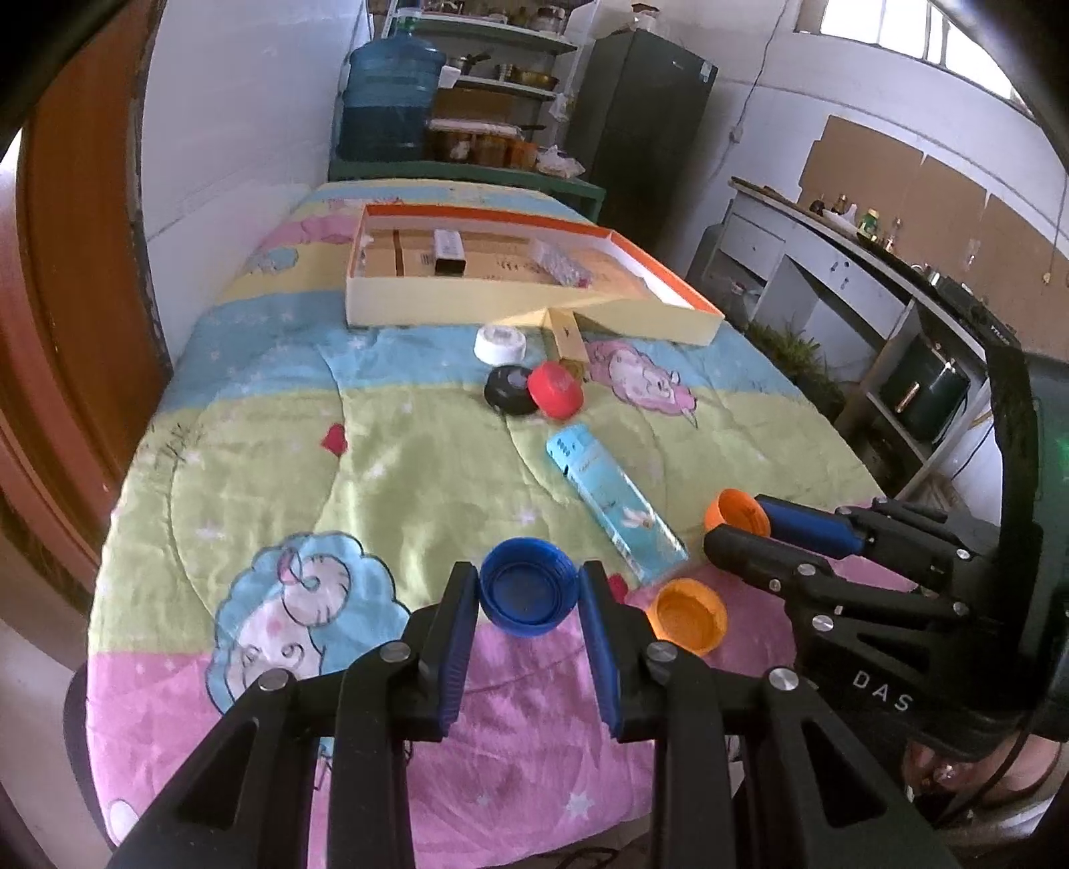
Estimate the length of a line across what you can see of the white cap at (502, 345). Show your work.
Actual size ≈ 2.9 cm
Endpoints: (475, 343), (525, 348)
Size in the image = √((525 − 475)² + (348 − 343)²) = 50 px
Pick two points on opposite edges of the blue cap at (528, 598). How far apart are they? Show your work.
Actual size ≈ 3.0 cm
Endpoints: (528, 538), (528, 636)
Size in the image = 636 − 538 = 98 px
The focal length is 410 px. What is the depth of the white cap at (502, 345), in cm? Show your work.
Depth = focal length × actual size ÷ size in the image = 410 × 2.9 ÷ 50 = 23.8 cm
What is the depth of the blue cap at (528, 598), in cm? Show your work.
Depth = focal length × actual size ÷ size in the image = 410 × 3.0 ÷ 98 = 12.6 cm
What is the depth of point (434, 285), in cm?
22.2
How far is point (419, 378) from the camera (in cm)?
20.3
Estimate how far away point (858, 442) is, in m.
1.016
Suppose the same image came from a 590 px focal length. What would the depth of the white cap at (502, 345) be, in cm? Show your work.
Depth = focal length × actual size ÷ size in the image = 590 × 2.9 ÷ 50 = 34.2 cm
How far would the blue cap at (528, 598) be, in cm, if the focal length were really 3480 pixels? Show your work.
Depth = focal length × actual size ÷ size in the image = 3480 × 3.0 ÷ 98 = 106.5 cm
